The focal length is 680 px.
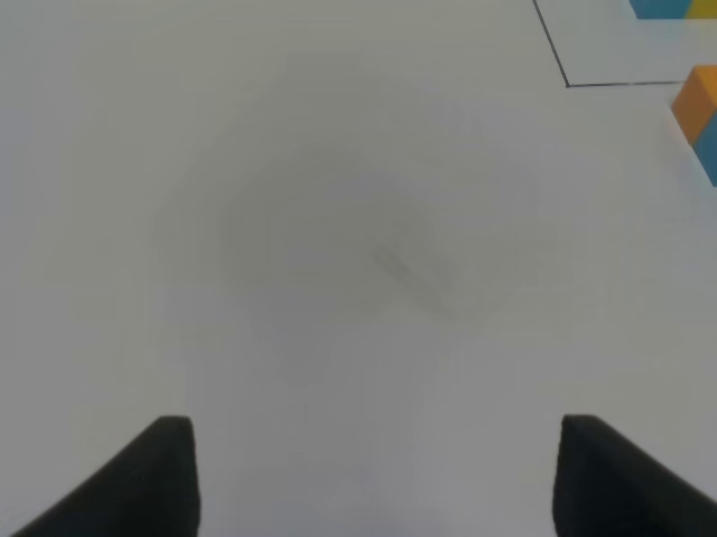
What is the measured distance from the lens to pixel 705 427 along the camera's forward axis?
0.368 meters

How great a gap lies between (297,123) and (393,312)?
17.3cm

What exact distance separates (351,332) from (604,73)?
30.6cm

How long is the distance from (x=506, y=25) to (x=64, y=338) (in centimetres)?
41.7

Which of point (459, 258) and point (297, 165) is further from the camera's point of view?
point (297, 165)

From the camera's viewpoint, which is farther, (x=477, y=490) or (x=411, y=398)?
(x=411, y=398)

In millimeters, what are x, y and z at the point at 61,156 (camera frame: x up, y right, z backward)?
(76, -205, -476)

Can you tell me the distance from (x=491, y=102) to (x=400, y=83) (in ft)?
0.231

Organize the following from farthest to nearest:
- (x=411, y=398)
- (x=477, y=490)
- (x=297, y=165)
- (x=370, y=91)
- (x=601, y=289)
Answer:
(x=370, y=91), (x=297, y=165), (x=601, y=289), (x=411, y=398), (x=477, y=490)

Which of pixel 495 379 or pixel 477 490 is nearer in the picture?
pixel 477 490

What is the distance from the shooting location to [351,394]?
37.7 cm

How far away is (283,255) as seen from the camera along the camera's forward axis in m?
0.430

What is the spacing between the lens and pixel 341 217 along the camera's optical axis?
1.470 feet

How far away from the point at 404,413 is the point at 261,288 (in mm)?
116

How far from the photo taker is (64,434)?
36.0 centimetres

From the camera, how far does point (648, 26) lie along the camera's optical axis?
0.574 m

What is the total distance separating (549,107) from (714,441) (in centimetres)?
26.2

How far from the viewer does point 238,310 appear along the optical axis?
406 mm

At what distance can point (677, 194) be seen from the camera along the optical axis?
18.37 inches

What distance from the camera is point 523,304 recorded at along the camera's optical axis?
1.351 ft

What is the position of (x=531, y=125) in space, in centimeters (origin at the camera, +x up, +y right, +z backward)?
(10.2, 12.7, -50.1)

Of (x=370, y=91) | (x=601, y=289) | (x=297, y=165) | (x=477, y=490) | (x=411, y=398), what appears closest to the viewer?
(x=477, y=490)

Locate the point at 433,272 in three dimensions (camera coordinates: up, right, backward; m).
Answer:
(-0.005, 0.047, -0.424)
